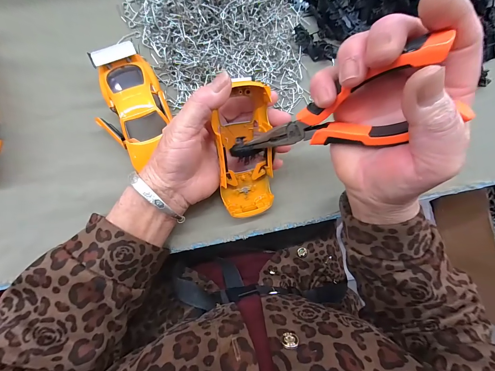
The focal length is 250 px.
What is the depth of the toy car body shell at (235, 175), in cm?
25.4
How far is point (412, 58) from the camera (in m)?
0.179
